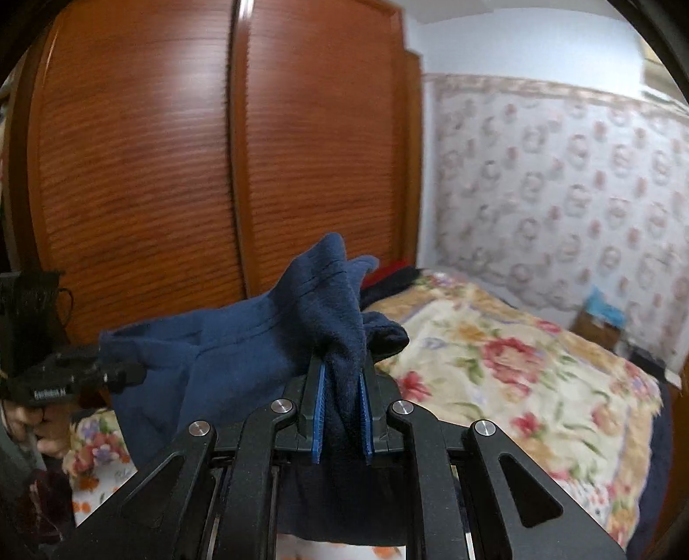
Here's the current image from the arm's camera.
Between the spot at pixel (509, 265) and the spot at pixel (190, 204), which is further from where the shot was taken?
=> spot at pixel (509, 265)
Which is more close to camera, the spot at pixel (386, 426) or the spot at pixel (535, 247)?
=> spot at pixel (386, 426)
Tell me which of the spot at pixel (374, 119) and the spot at pixel (425, 239) sits nearer to the lens.
=> spot at pixel (374, 119)
How far are the spot at pixel (386, 426) and the spot at pixel (535, 247) from each other, in centimetres?
=> 192.6
